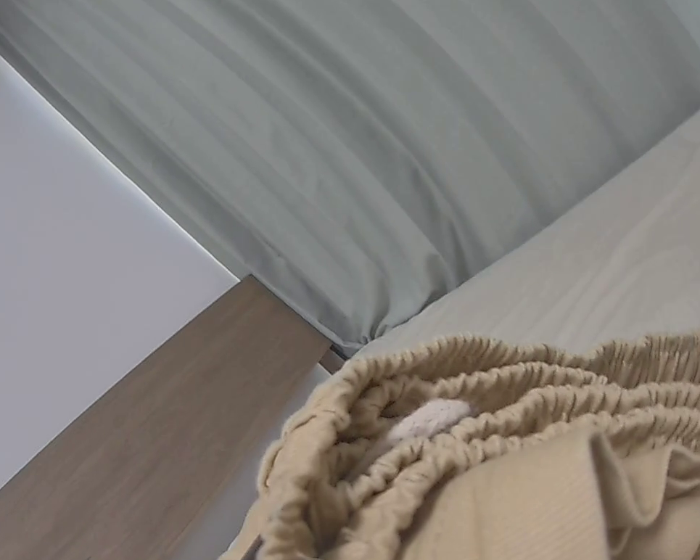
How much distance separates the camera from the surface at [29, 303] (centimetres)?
87.3
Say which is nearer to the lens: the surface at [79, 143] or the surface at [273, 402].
surface at [273, 402]
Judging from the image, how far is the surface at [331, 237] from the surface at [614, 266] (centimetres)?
80.2
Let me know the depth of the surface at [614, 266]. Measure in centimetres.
49.7
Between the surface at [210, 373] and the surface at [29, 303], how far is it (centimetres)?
59.6
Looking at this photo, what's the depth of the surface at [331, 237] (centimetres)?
115.6
